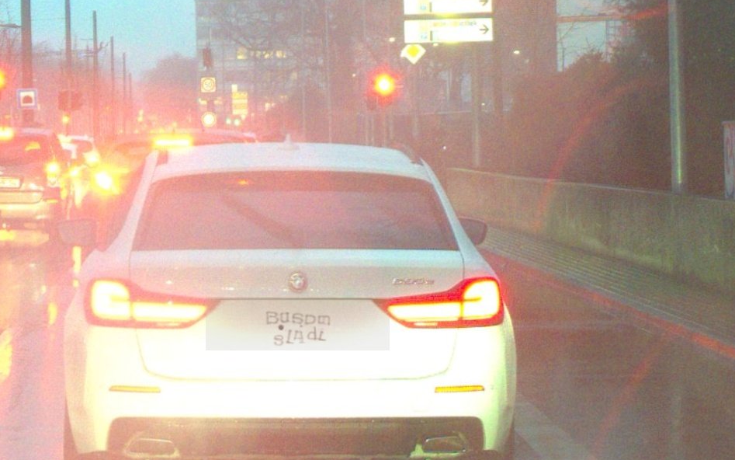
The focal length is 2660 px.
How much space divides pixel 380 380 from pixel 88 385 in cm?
110

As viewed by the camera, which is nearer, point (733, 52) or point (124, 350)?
point (124, 350)

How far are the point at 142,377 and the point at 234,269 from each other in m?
0.53

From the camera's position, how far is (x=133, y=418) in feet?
32.7

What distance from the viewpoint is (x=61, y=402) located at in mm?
9905

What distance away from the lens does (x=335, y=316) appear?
995 centimetres

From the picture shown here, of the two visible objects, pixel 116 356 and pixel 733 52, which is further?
pixel 733 52

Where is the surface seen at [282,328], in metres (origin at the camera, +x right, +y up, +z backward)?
(-0.32, -0.36, -9.98)

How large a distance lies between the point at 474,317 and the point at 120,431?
4.57 feet

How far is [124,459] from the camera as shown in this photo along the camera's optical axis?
32.6ft

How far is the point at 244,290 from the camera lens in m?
9.95

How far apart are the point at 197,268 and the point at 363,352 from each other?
70 cm

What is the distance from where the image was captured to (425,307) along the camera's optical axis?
1002 centimetres

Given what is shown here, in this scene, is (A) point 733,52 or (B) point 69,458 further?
(A) point 733,52

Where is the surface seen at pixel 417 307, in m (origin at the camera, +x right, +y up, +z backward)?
(0.19, -0.29, -10.01)

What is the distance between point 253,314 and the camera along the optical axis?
32.7 ft

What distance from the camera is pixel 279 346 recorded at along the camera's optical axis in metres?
9.96

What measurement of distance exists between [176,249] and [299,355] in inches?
23.8

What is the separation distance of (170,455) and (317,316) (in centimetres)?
75

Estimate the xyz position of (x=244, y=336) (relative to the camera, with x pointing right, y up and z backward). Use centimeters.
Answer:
(-46, -39, -990)

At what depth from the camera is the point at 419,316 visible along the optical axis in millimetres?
10000
